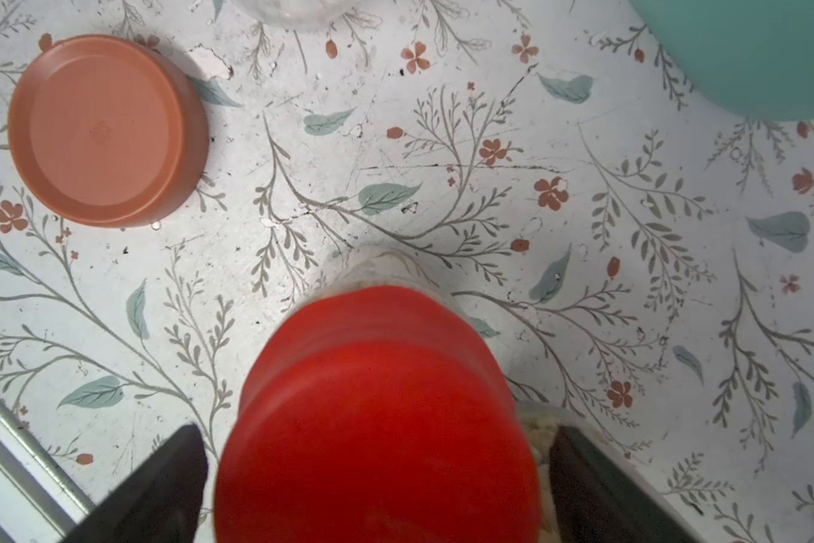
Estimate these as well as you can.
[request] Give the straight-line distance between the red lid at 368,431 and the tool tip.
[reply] About 2.5 cm from the red lid at 368,431.
